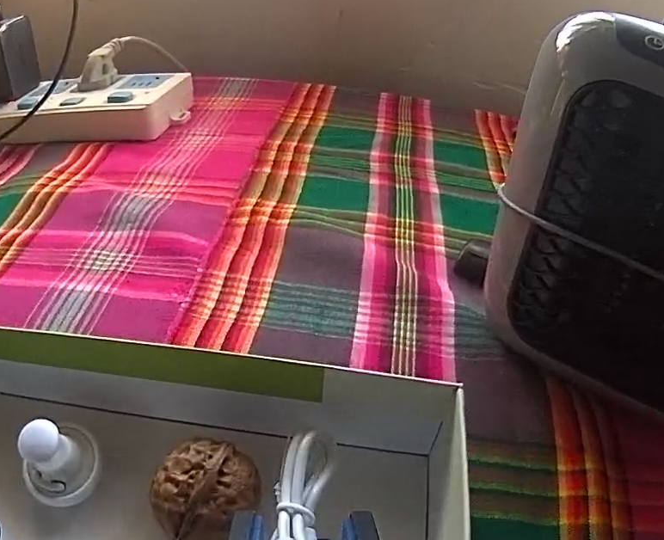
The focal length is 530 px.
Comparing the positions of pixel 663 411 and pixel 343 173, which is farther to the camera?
pixel 343 173

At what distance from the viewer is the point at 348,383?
0.457 ft

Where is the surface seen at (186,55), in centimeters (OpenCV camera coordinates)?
(-13.9, -22.3, 49.0)

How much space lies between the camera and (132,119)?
32.4 cm

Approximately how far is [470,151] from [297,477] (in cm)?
28.0

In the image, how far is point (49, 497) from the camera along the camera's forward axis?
0.124 meters

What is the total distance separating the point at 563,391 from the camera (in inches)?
7.23

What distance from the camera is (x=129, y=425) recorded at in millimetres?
156

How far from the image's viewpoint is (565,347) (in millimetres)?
172

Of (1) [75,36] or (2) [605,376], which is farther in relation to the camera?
(1) [75,36]

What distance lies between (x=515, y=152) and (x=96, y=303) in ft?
0.559

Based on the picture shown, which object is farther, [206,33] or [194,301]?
[206,33]

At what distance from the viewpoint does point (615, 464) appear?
0.160 m

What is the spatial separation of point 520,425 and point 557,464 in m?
0.019

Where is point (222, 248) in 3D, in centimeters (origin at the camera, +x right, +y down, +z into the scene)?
(-4.9, -1.1, 23.8)

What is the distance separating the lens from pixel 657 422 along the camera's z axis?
176 mm

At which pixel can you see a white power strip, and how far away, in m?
[49,112], 0.328 m

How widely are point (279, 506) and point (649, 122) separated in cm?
14.5
